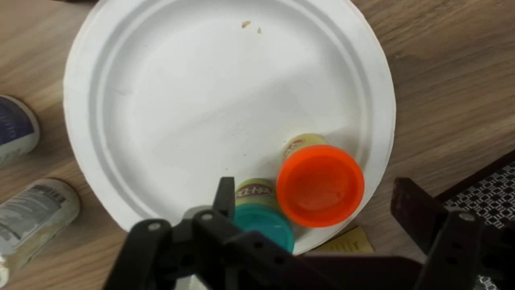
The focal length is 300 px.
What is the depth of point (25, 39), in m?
0.199
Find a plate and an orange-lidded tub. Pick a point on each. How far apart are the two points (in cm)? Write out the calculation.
Plate: at (225, 92), depth ≈ 20.6 cm
Orange-lidded tub: at (320, 186), depth ≈ 17.2 cm
Gap across the image ≈ 8.5 cm
Depth gap = 20.6 - 17.2 = 3.4 cm
Distance = √(gap across the image² + depth gap²) = √(8.5² + 3.4²) = 9.2 cm
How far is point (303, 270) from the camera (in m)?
0.078
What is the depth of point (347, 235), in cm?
24.0
